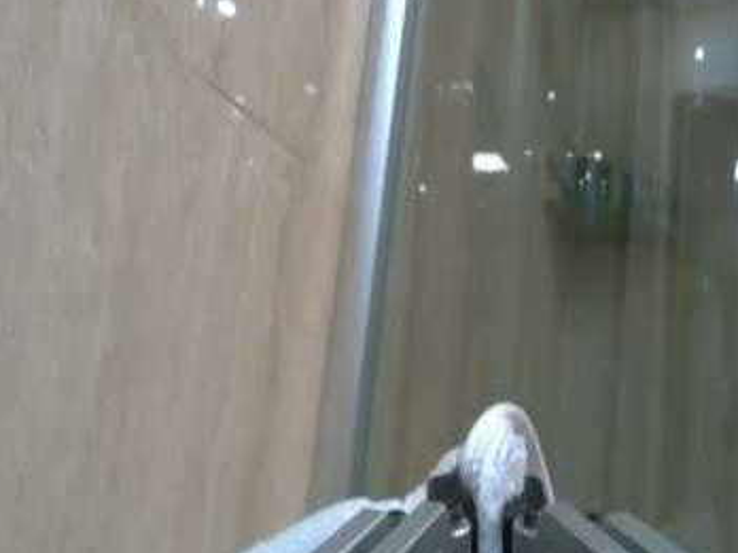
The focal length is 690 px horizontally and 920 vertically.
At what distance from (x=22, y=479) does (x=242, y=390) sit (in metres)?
0.17

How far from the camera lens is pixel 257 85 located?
56.2 cm

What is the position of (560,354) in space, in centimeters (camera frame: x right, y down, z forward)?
(22.3, 6.7, 77.5)

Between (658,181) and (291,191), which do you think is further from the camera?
(658,181)

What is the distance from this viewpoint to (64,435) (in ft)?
1.39

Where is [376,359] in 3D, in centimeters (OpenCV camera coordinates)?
(1.0, 5.8, 66.0)

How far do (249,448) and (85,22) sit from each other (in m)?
0.26

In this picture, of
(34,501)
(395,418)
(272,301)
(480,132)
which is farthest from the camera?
(480,132)

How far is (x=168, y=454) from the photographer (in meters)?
0.49

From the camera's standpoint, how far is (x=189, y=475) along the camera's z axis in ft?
1.64

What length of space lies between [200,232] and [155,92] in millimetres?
79

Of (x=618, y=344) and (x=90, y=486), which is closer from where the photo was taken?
(x=90, y=486)

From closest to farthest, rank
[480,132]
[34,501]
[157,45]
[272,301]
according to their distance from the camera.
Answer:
[34,501]
[157,45]
[272,301]
[480,132]

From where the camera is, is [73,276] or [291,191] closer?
[73,276]

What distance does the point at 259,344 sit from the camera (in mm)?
561

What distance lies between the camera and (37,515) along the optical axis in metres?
0.41

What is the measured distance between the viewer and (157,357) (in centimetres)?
47.9

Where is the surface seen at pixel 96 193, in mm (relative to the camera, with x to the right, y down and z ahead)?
(-163, -38, 443)

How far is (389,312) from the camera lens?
675 mm

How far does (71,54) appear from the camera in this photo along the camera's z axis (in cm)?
42.8

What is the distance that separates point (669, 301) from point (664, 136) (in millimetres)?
143

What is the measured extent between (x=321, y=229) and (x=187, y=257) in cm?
15.4

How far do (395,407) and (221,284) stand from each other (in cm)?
21.9
